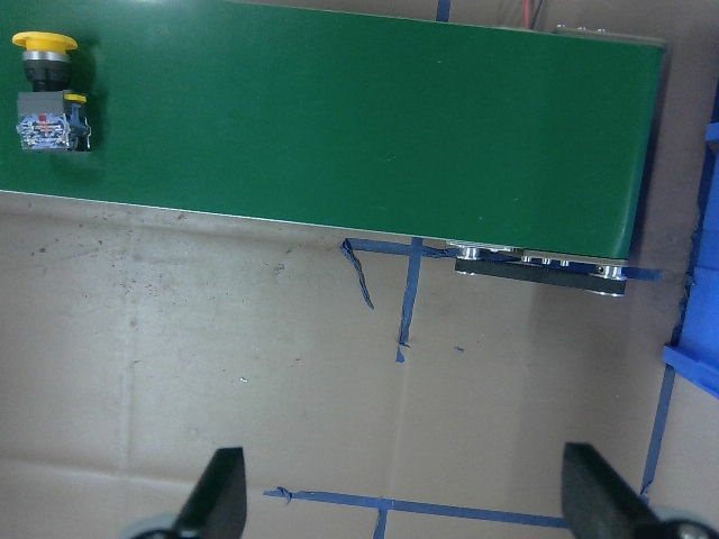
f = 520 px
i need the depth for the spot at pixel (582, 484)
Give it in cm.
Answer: 13.1 cm, roughly.
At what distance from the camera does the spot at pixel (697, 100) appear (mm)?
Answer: Its depth is about 431 mm.
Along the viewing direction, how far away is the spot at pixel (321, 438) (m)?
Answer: Somewhere near 0.481 m.
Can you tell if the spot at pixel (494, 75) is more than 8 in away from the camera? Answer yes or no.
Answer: yes
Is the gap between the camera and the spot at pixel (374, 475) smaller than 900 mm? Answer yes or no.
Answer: yes
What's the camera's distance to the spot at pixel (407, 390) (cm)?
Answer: 47.3 cm, roughly.
